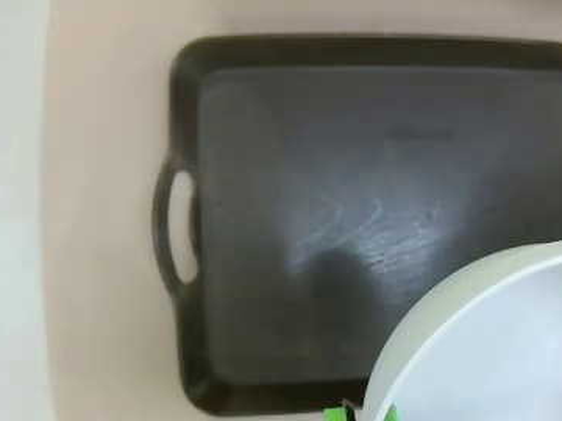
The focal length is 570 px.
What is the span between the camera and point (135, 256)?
43.2 centimetres

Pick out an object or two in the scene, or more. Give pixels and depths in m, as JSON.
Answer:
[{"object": "white bowl", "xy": [554, 387], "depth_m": 0.164}]

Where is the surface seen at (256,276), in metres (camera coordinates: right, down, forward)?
(-0.019, 0.052, 0.441)

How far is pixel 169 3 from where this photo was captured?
1.462ft

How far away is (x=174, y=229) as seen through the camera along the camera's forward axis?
17.17 inches

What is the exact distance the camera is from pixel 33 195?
3.587 ft

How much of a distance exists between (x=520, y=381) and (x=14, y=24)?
4.103ft

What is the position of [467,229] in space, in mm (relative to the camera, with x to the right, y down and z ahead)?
(159, 16, 464)

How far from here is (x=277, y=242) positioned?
1.459ft

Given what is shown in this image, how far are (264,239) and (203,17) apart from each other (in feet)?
0.620

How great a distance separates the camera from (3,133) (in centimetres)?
109.7

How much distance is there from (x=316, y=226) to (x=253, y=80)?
0.421 ft

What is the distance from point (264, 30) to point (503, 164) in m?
0.237

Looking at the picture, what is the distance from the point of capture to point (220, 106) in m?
0.446

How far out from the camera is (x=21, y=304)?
1076mm
